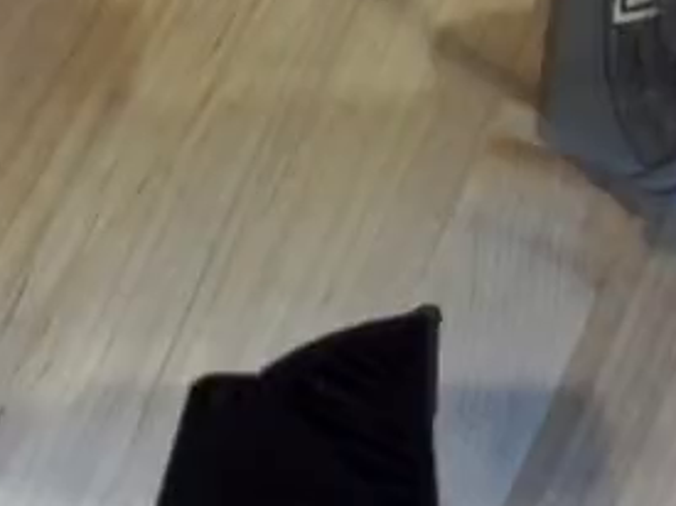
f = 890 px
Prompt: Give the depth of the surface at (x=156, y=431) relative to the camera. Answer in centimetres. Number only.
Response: 23.1

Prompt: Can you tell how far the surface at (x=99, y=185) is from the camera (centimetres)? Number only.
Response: 24.6

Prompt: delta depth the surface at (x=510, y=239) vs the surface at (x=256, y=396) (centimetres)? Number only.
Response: 8.4

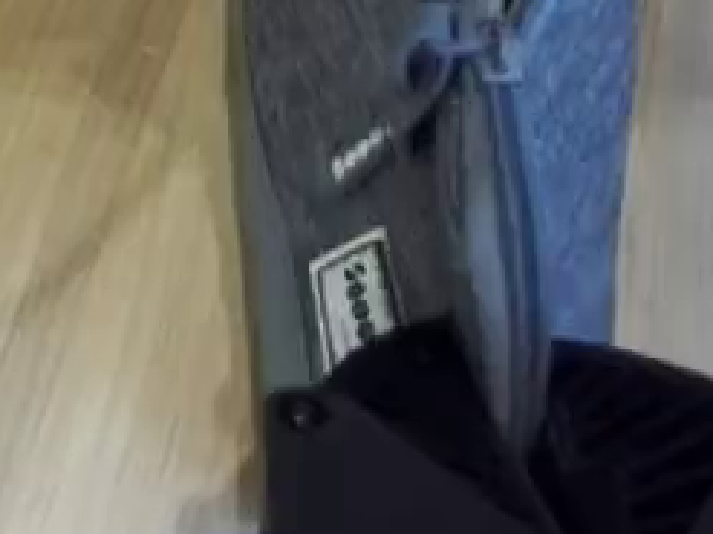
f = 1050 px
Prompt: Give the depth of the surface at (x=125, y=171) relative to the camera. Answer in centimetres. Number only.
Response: 27.3

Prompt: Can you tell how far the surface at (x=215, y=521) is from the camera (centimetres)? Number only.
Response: 24.2

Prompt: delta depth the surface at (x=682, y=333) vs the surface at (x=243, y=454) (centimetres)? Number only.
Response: 3.8

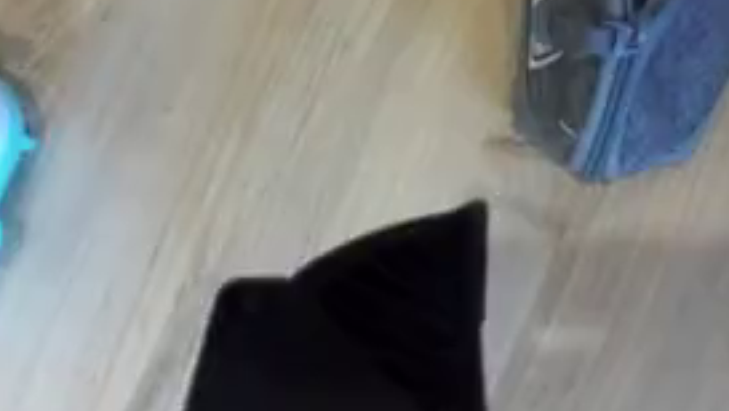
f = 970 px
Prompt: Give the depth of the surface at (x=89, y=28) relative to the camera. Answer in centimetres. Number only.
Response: 44.9

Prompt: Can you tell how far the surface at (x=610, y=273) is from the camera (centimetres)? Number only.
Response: 38.2

